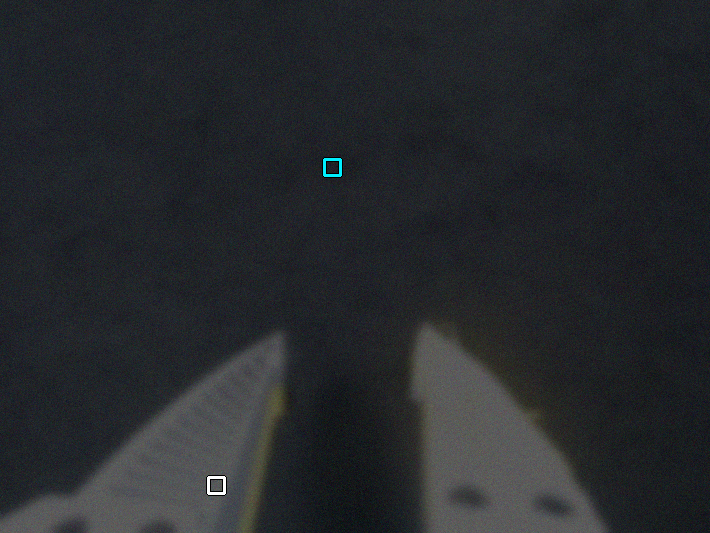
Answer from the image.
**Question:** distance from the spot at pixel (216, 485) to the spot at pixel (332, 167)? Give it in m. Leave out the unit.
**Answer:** 0.108

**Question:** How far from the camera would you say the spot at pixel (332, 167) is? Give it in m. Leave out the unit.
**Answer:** 0.164

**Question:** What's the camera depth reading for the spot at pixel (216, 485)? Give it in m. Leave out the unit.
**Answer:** 0.080

